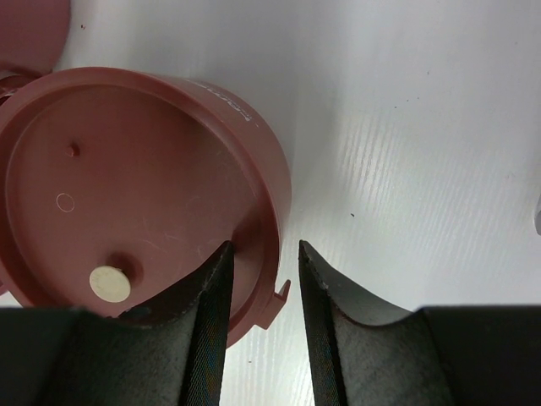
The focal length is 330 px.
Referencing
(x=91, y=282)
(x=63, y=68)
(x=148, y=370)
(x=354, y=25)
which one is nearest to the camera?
(x=148, y=370)

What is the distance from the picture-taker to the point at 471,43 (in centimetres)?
18.9

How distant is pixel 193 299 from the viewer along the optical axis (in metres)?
0.085

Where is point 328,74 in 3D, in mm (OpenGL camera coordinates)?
(37, 81, -206)

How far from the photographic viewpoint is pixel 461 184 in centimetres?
21.4

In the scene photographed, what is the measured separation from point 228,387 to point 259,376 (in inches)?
1.33

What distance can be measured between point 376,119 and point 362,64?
1.36 inches

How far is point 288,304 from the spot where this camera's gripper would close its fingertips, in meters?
0.131

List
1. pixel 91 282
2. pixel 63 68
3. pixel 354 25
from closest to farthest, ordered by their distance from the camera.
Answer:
pixel 91 282, pixel 354 25, pixel 63 68

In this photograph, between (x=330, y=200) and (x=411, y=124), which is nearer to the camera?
(x=411, y=124)

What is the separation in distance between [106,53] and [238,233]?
169 millimetres

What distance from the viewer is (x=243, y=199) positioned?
141 millimetres

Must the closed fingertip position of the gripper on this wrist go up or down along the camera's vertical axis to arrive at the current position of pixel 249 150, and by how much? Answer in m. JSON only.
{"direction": "up", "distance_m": 0.042}

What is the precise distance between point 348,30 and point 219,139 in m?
0.123

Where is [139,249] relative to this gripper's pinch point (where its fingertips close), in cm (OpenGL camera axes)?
(-6.0, -0.1, -0.9)

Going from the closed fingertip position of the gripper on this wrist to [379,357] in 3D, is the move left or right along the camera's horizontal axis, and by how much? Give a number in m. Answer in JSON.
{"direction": "right", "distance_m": 0.019}

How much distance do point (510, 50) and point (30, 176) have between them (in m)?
0.263

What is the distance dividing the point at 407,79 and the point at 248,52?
100 mm

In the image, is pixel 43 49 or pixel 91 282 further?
pixel 43 49

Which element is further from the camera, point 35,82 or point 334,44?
point 334,44

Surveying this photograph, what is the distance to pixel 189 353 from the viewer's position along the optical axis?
0.068 meters

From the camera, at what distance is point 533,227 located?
216 mm

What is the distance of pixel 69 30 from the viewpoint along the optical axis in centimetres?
22.2

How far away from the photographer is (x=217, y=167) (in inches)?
5.48

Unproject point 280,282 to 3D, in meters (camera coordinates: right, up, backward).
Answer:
(0.009, -0.062, -0.258)

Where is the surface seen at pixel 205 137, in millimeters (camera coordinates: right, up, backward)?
(-26, 27, -134)

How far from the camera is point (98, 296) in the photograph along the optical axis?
16.8cm
